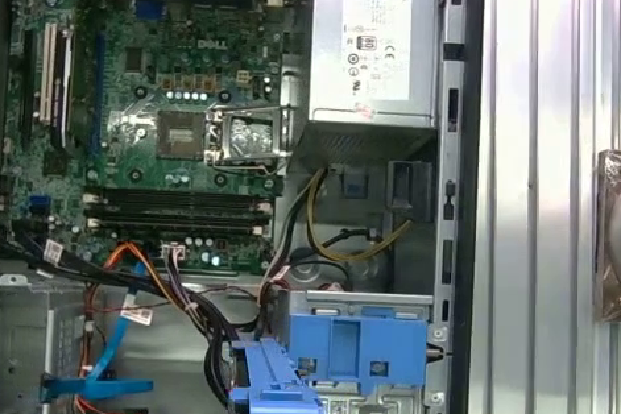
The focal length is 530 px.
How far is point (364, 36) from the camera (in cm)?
32.4
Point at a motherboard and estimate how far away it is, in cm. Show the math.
Position in the image: (119, 78)
Edge pixels: (6, 110), (274, 132)
Span in pixels = √((274 - 6)² + (132 - 110)²) = 269 px
Actual span ≈ 23.8 cm
Depth = focal length × actual span / span in pixels = 530 × 23.8 / 269 = 46.9 cm
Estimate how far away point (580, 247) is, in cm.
48.5
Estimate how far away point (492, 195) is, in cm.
49.0
